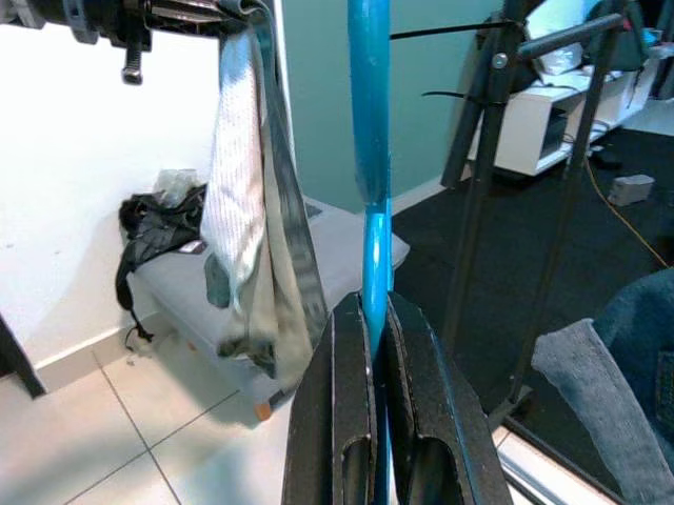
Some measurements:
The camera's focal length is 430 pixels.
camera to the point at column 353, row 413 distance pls 2.6 in
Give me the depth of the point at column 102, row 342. 45.9 in
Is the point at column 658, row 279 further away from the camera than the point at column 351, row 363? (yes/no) yes
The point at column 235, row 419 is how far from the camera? 40.8 in
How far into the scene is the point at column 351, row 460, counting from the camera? 2.4 in
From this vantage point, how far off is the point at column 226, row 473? 36.3 in
